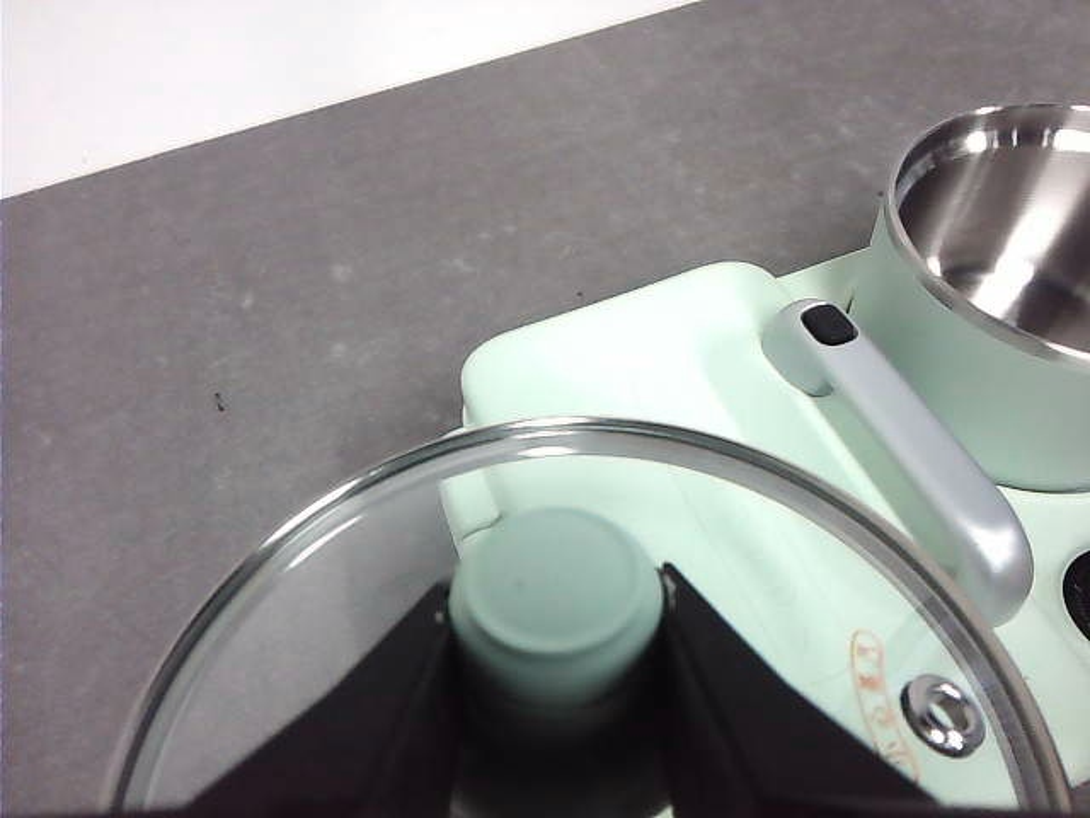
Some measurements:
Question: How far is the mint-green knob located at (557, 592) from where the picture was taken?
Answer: Roughly 10.5 centimetres.

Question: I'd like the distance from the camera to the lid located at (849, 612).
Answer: Roughly 15.3 centimetres.

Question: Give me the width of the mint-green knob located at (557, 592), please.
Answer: Roughly 2.8 centimetres.

